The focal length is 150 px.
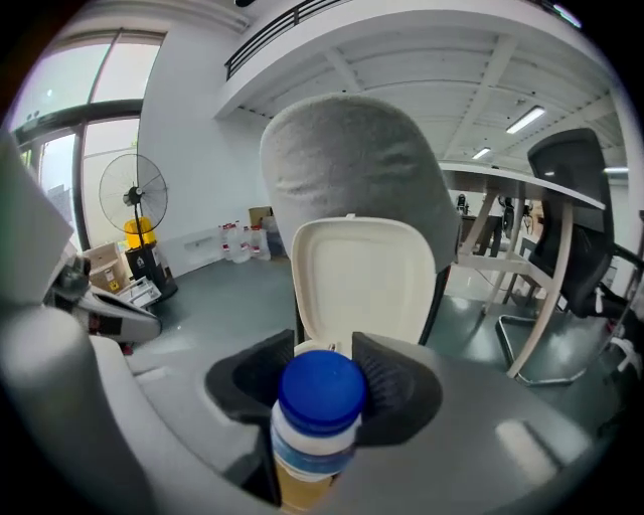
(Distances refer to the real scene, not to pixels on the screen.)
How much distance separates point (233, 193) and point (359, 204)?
115.70 inches

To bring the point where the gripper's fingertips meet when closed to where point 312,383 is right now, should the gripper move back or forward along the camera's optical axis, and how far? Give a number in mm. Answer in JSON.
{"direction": "back", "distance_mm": 28}

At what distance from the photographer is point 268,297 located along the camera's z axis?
1186 mm

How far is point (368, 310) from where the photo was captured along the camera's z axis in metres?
0.190

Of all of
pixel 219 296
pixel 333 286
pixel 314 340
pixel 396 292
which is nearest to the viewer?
pixel 396 292

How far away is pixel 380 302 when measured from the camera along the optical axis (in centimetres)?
17.7

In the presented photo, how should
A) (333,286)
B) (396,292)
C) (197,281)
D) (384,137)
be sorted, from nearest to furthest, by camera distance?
(384,137)
(396,292)
(333,286)
(197,281)

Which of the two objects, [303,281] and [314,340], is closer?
[303,281]

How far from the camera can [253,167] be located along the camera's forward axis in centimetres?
259.5

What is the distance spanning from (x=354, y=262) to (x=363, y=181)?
9.1 cm

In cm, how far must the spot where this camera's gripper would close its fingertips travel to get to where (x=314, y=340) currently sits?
18.7

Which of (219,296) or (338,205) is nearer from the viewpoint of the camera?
(338,205)

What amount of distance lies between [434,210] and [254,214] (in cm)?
312.0

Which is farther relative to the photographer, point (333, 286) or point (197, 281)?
point (197, 281)

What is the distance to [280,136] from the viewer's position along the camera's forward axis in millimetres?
156

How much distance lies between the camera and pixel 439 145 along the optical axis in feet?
11.590

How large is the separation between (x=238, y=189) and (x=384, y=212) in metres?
3.027

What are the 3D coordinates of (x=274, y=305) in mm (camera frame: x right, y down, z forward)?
(-371, 372, 1081)

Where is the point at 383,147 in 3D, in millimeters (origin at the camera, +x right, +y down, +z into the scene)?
(59, -107, 126)

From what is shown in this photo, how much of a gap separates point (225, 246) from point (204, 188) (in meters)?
1.017

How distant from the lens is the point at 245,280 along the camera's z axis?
4.898 feet

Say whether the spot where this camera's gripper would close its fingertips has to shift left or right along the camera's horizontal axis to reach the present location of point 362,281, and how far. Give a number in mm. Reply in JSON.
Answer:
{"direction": "right", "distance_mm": 55}

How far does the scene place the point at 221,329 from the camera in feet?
2.715

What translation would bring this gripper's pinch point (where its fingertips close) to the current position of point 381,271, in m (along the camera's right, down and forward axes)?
(0.072, -0.036, 0.058)

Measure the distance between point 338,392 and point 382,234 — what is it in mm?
137

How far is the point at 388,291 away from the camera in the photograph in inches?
6.58

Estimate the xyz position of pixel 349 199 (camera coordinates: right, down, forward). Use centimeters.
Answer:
(2.9, -6.3, 16.4)
